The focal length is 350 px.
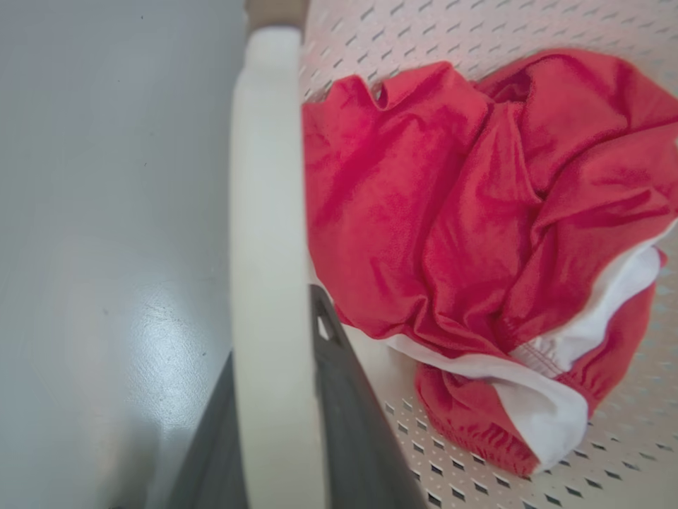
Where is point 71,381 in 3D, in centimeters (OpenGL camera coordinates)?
(-24.0, -11.5, -27.5)

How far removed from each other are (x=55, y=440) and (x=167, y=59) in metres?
0.382

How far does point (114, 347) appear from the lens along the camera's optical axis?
0.273 meters

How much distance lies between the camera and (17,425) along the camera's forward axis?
0.272m

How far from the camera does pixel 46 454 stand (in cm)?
27.7

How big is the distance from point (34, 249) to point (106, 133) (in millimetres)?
128

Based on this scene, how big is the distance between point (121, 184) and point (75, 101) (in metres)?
0.102

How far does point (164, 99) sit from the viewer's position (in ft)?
1.001

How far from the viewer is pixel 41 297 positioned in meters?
0.271

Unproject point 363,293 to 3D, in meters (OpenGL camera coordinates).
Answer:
(0.012, -0.021, -0.191)

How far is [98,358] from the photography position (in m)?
0.274

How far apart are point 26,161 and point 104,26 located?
6.07 inches

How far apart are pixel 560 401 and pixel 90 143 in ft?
1.340

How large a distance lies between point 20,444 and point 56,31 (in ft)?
1.296

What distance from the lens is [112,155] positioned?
0.299m

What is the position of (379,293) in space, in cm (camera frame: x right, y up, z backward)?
(2.1, -2.2, -19.2)

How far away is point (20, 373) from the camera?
0.891 feet

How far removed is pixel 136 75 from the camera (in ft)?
1.012
